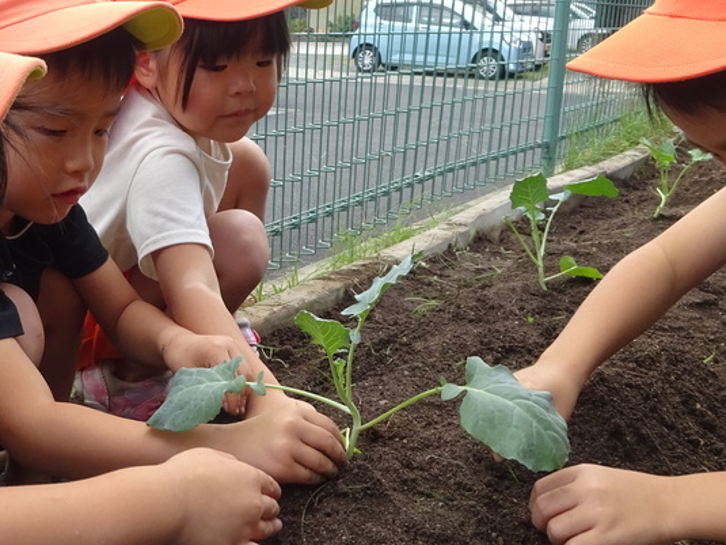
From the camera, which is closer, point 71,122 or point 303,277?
point 71,122

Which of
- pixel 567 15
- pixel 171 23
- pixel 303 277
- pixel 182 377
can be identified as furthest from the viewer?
pixel 567 15

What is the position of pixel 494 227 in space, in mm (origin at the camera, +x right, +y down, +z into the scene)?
(457, -158, 3479)

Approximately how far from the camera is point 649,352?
2078mm

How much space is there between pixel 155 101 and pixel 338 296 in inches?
32.3

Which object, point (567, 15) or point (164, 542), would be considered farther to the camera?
point (567, 15)

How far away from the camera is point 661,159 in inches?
141

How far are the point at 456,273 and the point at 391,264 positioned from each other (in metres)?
0.20

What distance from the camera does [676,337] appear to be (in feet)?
7.48

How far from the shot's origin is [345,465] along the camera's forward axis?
1.52m

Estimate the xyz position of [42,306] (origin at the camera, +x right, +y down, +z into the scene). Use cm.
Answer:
(-59, 6, 172)

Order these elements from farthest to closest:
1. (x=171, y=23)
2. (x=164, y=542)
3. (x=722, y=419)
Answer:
(x=722, y=419), (x=171, y=23), (x=164, y=542)

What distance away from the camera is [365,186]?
366cm

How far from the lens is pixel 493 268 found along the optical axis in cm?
292

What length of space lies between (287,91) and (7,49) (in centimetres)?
169

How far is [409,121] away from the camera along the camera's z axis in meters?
3.90

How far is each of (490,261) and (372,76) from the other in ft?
3.03

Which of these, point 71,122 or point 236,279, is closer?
point 71,122

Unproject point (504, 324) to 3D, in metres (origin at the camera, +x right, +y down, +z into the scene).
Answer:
(0.32, 0.12, 2.30)

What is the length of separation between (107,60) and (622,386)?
1.12 m

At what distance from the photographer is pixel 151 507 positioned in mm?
1083

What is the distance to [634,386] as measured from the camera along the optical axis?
191 centimetres

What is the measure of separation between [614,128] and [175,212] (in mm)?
5027
